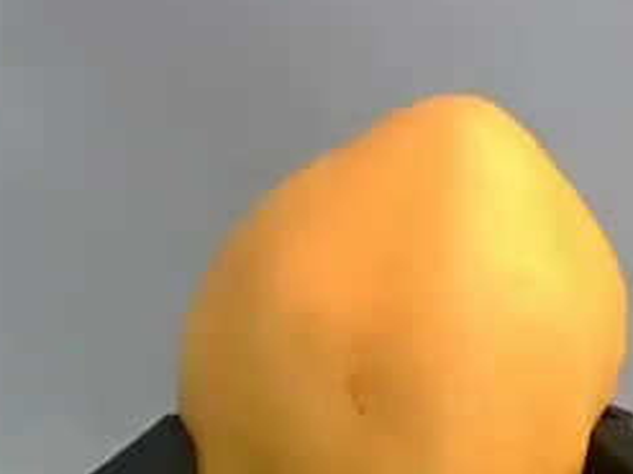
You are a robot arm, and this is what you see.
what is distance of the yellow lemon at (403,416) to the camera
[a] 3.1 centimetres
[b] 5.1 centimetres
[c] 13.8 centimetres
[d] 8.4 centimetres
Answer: d
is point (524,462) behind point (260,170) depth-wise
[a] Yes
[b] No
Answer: b
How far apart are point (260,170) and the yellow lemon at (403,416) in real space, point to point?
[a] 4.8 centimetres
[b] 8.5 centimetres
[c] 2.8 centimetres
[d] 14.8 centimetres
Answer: b
